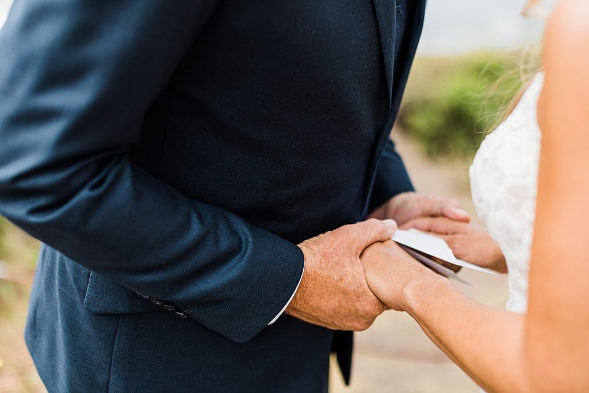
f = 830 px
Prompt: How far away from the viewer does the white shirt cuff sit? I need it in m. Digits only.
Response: 0.921

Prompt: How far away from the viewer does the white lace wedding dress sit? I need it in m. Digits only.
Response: 0.845

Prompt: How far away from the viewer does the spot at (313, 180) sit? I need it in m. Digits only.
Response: 0.941

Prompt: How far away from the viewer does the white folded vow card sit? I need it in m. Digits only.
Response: 0.964

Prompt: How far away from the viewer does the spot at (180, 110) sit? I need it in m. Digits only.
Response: 0.851

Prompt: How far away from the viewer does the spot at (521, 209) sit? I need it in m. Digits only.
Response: 0.837

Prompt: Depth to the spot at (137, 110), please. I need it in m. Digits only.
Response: 0.778

